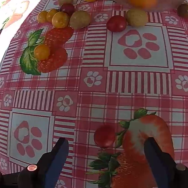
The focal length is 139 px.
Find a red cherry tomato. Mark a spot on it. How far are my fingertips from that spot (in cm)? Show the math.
Where the fingertips would meet: at (107, 143), depth: about 12.9 cm
Red cherry tomato: at (104, 136), depth: about 12.2 cm
Forward = object depth - fingertip depth = 12.2 - 12.9 = -0.7 cm
Right of the fingertips: about -0.2 cm
Down from the fingertips: about -0.8 cm
Distance = sqrt(forward^2 + right^2 + down^2) = sqrt((-0.7)^2 + (-0.2)^2 + (-0.8)^2) = 1.1 cm
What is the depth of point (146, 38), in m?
0.15
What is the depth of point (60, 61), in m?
0.16
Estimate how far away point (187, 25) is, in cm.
14.2
